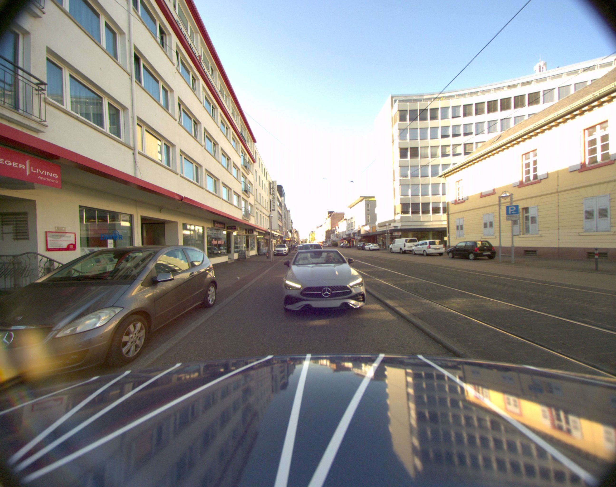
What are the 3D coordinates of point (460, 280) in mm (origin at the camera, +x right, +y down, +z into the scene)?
(5867, 1356, 8383)

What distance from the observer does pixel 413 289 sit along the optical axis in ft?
23.1

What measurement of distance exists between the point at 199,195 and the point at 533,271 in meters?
19.0

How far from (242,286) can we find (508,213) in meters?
16.2

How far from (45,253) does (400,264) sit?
15.9m

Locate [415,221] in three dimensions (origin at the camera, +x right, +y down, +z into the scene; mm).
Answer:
(18386, -4203, 37317)

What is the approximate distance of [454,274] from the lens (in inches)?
388

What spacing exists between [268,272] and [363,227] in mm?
52416

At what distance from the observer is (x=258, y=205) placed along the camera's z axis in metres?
31.8

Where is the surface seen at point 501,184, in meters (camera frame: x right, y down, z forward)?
(15.98, -5.10, 17.96)

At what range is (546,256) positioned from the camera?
14781 mm

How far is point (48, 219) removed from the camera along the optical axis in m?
5.51

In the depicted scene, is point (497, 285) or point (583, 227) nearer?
point (497, 285)

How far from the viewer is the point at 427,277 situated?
29.8 ft

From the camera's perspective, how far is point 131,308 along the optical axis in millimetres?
3013

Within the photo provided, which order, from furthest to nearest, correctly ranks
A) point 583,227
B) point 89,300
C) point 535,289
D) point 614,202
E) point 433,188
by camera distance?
point 433,188 > point 583,227 > point 614,202 > point 535,289 > point 89,300

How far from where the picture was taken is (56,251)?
5.65 meters

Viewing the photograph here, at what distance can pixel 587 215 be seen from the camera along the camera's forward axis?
12.7 meters

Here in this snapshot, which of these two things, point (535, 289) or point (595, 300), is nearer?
point (595, 300)

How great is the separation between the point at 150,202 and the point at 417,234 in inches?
1788

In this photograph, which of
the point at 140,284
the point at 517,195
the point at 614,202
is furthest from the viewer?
the point at 517,195

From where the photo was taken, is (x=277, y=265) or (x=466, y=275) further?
(x=277, y=265)

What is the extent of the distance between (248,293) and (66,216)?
545 cm
